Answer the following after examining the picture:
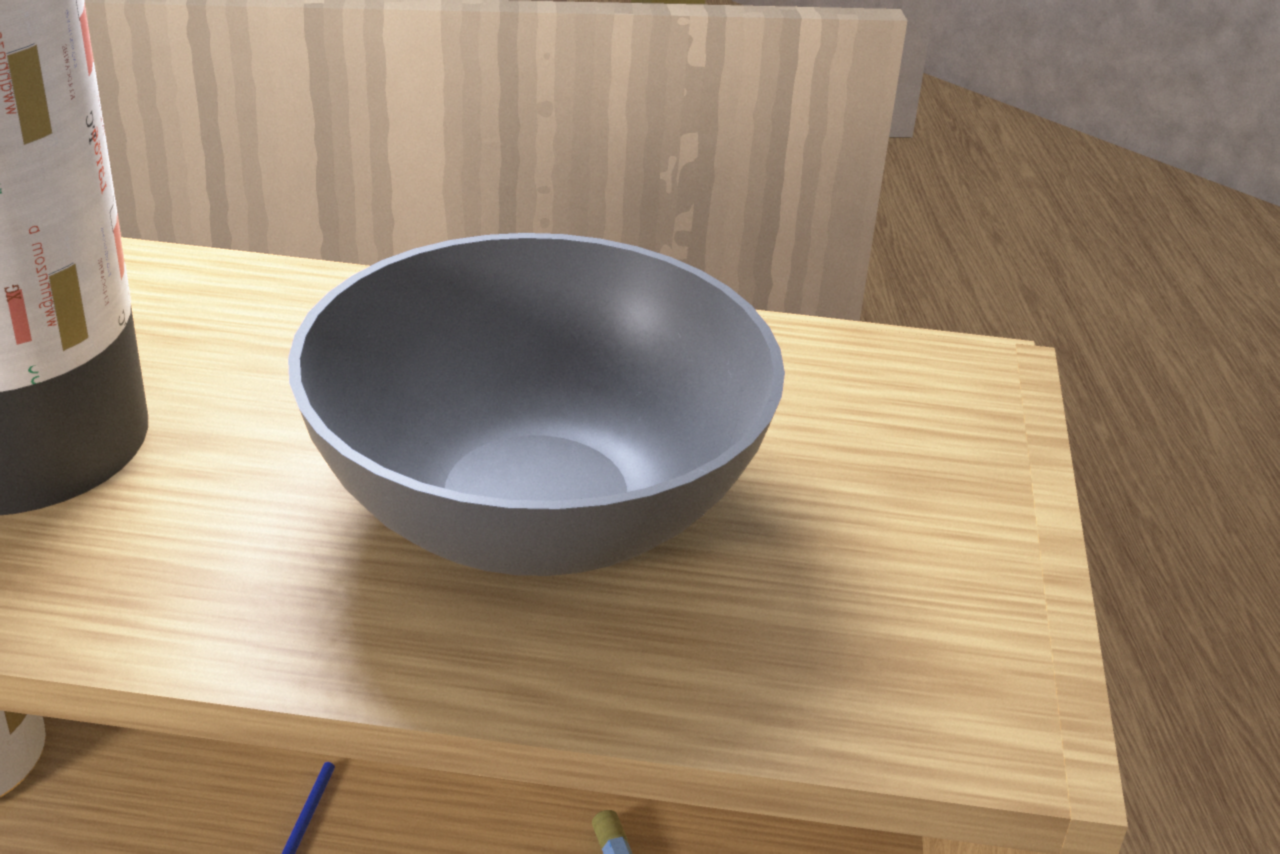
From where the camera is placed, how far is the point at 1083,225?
3477 mm

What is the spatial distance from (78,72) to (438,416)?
13.7cm

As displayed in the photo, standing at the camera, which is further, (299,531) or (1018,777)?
(299,531)

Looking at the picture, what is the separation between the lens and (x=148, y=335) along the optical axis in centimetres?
50.8

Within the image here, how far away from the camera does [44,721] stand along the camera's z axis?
25.16 inches

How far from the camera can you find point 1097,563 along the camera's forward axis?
2548 mm

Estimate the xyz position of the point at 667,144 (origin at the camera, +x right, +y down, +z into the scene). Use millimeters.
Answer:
(18, -188, 1062)

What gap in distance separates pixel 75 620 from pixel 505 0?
27.33 inches

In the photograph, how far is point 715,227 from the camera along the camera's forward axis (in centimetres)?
110.2

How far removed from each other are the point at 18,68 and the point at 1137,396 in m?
2.784

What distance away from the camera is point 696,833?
61.1cm

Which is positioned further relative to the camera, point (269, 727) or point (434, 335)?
point (434, 335)

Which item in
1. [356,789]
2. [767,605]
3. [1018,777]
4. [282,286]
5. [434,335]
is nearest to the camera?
[1018,777]

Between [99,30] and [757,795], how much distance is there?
0.783 meters

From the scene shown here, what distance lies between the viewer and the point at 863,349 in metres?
0.524

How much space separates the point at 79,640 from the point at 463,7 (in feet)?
2.244

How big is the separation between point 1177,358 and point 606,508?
2.883m

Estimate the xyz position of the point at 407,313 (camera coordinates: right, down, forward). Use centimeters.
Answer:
(-6.8, -3.3, 46.3)

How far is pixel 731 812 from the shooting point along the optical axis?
620 mm

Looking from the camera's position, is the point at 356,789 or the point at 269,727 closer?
the point at 269,727

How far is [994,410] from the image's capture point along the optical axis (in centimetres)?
50.0

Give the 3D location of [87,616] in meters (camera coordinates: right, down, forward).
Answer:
(-0.140, 0.048, 0.403)

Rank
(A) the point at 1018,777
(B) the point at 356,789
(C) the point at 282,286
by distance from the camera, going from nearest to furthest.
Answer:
(A) the point at 1018,777
(C) the point at 282,286
(B) the point at 356,789
